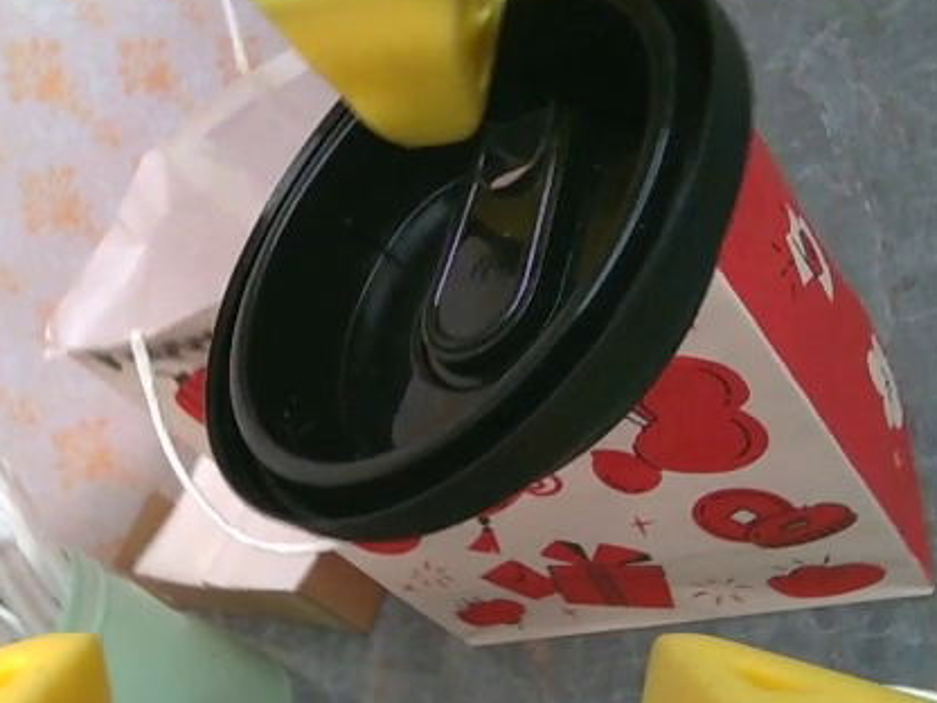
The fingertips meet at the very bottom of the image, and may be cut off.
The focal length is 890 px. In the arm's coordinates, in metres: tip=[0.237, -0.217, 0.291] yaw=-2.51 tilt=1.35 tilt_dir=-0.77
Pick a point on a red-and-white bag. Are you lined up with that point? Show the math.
Red-and-white bag: pixel (780, 433)
Going straight down, the gripper lands: below the image
Error right in the image ≈ 0.026 m
Error up in the image ≈ 0.139 m
Image right, in the arm's axes = (cos(yaw), sin(yaw)) = (cos(-2.51), sin(-2.51)) = (-0.807, -0.590)
Image up, in the arm's axes = (-sin(yaw), cos(yaw)) = (0.590, -0.807)
Move = error right × image right + error up × image up = 0.026 × (-0.807, -0.590) + 0.139 × (0.590, -0.807) = (0.061, -0.128) m
New position = tip + move = (0.237, -0.217) + (0.061, -0.128) = (0.298, -0.345) m
Length of the move = √(0.061² + (-0.128)²) = 0.142 m
Lined up (within 0.02 m)? 0.142 ≥ 0.02, so no
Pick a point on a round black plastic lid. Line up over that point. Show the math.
Round black plastic lid: pixel (476, 244)
Going straight down, the gripper lands: below the image
Error right in the image ≈ 0.016 m
Error up in the image ≈ 0.070 m
Image right, in the arm's axes = (cos(yaw), sin(yaw)) = (cos(-2.51), sin(-2.51)) = (-0.807, -0.590)
Image up, in the arm's axes = (-sin(yaw), cos(yaw)) = (0.590, -0.807)
Move = error right × image right + error up × image up = 0.016 × (-0.807, -0.590) + 0.070 × (0.590, -0.807) = (0.028, -0.066) m
New position = tip + move = (0.237, -0.217) + (0.028, -0.066) = (0.265, -0.283) m
Length of the move = √(0.028² + (-0.066)²) = 0.072 m
Lined up before moving (within 0.02 m)? 0.072 ≥ 0.02, so no
